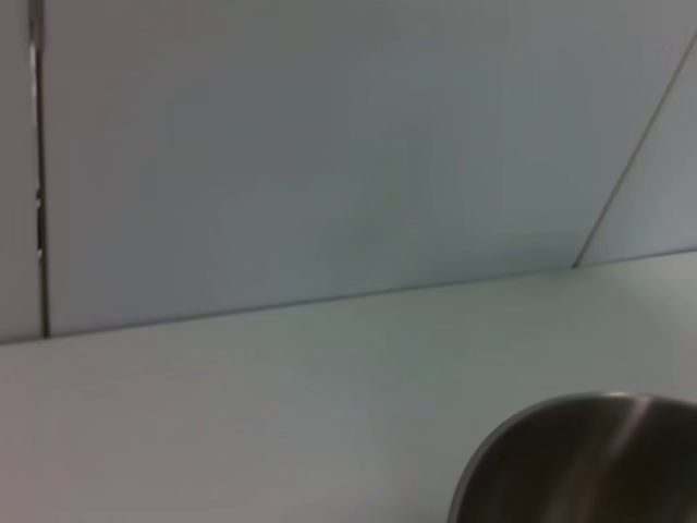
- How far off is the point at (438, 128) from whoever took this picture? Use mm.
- Roughly 382 mm
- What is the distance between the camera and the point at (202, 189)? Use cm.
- Roughly 33.8 cm
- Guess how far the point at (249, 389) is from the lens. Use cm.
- Roughly 35.1 cm
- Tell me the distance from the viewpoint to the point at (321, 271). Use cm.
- Roughly 41.1 cm
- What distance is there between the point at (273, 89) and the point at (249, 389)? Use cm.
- Roughly 15.4 cm
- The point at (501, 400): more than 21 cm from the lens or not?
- Yes
